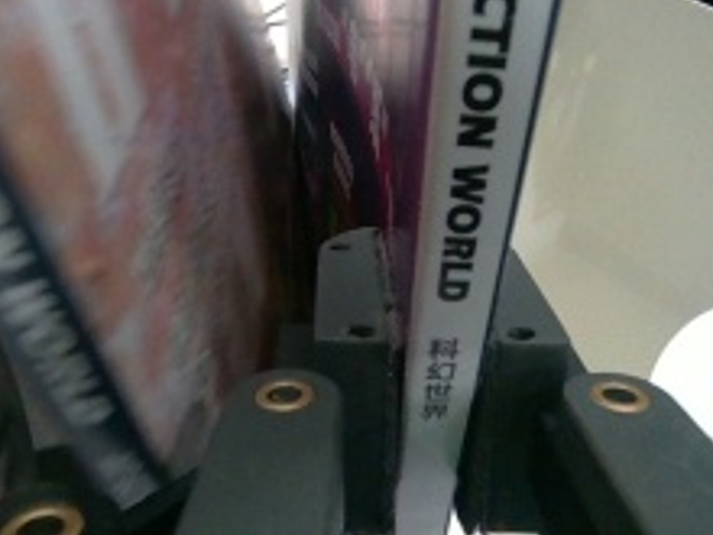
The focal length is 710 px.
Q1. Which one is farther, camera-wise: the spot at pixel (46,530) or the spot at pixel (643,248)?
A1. spot at pixel (643,248)

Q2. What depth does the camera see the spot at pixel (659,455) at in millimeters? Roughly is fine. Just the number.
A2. 65

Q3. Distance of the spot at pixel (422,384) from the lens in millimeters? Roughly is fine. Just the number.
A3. 79

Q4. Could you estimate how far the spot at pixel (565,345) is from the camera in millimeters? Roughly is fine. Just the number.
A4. 80

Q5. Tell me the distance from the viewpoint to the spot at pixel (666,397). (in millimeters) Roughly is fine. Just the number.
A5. 75

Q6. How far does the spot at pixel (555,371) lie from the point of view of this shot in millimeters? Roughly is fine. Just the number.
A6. 80

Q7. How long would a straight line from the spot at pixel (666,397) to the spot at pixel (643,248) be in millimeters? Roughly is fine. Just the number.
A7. 168

